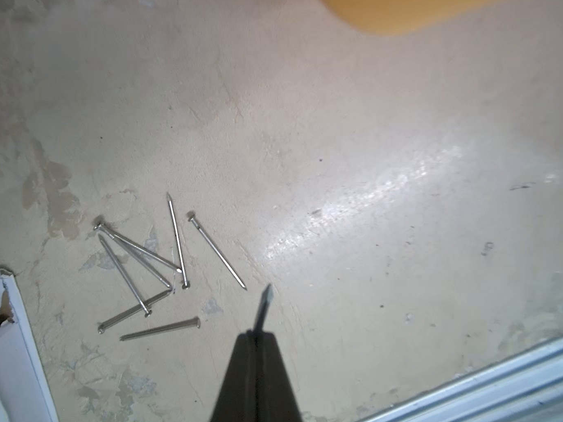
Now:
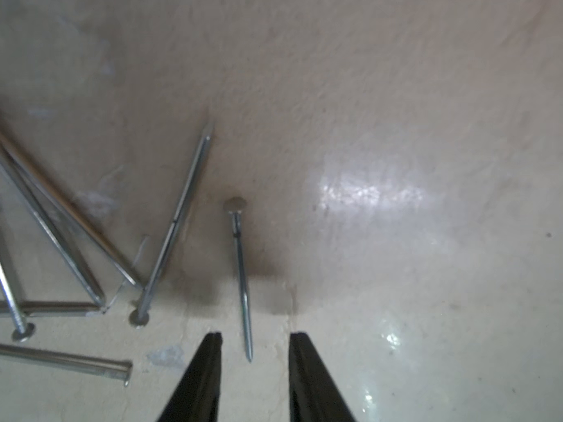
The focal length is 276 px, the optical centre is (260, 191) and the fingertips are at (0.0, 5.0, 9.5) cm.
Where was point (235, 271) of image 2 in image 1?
[210, 245]
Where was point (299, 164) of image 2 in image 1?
[204, 192]
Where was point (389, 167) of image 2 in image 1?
[233, 175]
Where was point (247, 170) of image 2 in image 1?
[188, 204]
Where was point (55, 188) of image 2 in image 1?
[136, 244]
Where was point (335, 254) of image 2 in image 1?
[242, 217]
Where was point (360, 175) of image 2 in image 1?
[226, 184]
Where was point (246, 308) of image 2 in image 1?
[226, 261]
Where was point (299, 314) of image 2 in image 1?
[250, 253]
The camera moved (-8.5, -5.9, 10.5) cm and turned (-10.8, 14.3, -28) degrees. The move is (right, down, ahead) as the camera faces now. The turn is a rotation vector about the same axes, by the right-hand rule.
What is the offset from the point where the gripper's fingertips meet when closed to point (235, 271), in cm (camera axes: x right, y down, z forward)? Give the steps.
Same point in image 1: (210, 245)
Lens distortion: small
Corrected for the turn = (210, 245) rotated by (10.8, -14.3, 28) degrees = (129, 147)
Parallax in y = 147 - 271 = -124 px
Pixels from centre = 147 - 191 = -44 px
Depth = (focal length · move down - pixels from centre · move ahead) / parallax = (276 · (-5.9) - (-44) · 10.5) / (-124) = (-1628.4 - (-462)) / (-124) = -1166.4 / (-124) = 9.4 cm
Right of the camera = (x - centre x) · depth / focal length = (235 - 260) · 9.4 / 276 = -0.9 cm
Down from the camera = (y - centre y) · depth / focal length = (271 - 191) · 9.4 / 276 = 2.7 cm
Offset = (right, down, depth) - fingertips = (-0.9, 2.7, 9.4) - (0.0, 5.0, 9.5) = (-0.9, -2.3, -0.1) cm
Would closing now pinch that exact spot? no
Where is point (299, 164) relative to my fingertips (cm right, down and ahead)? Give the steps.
Same point in image 1: (204, 192)
Lens distortion: small
Corrected for the turn = (204, 192) rotated by (10.8, -14.3, 28) degrees = (147, 91)
Parallax in x = 147 - 299 = -152 px
Pixels from centre = 147 - 260 = -113 px
Depth = (focal length · move right - pixels from centre · move ahead) / parallax = (276 · (-8.5) - (-113) · 10.5) / (-152) = (-2346 - (-1186.5)) / (-152) = -1159.5 / (-152) = 7.6 cm
Right of the camera = (x - centre x) · depth / focal length = (299 - 260) · 7.6 / 276 = 1.1 cm
Down from the camera = (y - centre y) · depth / focal length = (164 - 191) · 7.6 / 276 = -0.7 cm
Offset = (right, down, depth) - fingertips = (1.1, -0.7, 7.6) - (0.0, 5.0, 9.5) = (1.1, -5.7, -1.9) cm
Would closing now pinch that exact spot? no
